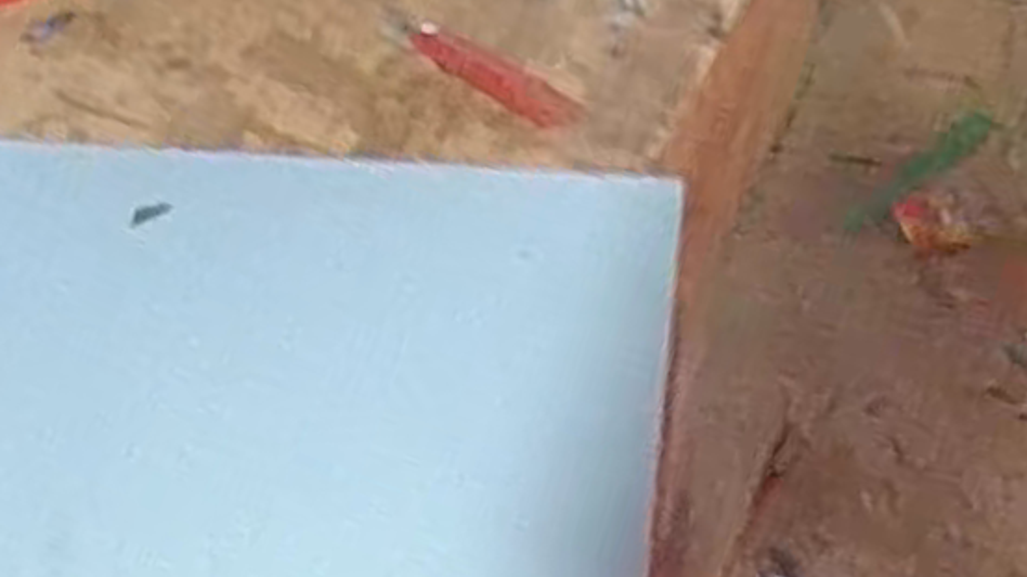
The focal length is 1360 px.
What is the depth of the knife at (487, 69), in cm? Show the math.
Edges: (391, 17), (574, 122)
True size across the line of sight ≈ 14.7 cm
Apparent size = √((574 − 391)² + (122 − 17)²) = 211 px
Distance = focal length × true size / apparent size = 1360 × 14.7 / 211 = 94.7 cm
